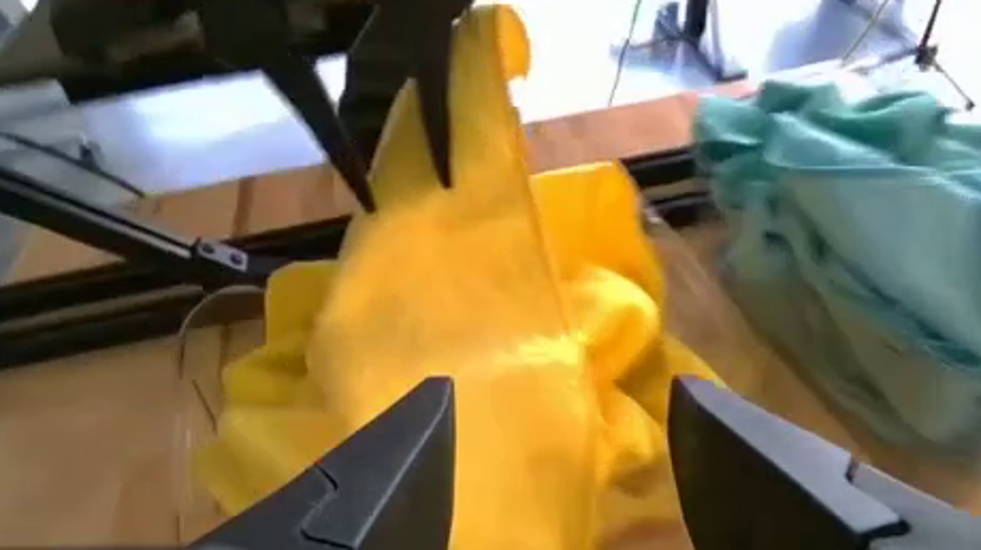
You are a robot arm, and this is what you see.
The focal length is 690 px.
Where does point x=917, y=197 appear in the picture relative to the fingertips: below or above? Above.
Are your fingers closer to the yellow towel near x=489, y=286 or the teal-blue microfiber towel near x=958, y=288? The yellow towel.
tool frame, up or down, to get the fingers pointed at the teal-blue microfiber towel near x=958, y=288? Down.
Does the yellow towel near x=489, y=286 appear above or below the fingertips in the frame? Above.
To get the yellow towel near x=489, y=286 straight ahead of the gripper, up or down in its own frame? Down.
